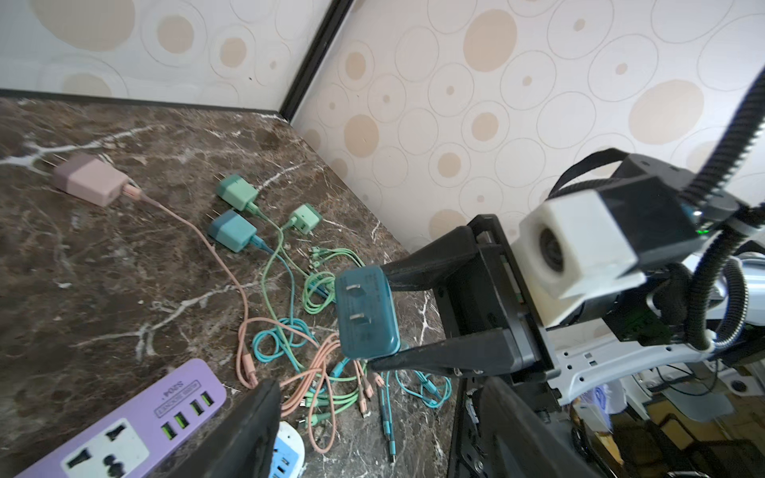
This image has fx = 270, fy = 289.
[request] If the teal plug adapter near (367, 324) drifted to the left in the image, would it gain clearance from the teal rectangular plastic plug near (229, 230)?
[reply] no
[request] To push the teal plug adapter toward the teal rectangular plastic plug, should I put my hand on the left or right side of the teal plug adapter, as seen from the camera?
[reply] right
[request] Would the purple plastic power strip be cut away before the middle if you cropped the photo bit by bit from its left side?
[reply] yes
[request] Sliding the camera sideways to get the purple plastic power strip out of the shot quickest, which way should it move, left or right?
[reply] right
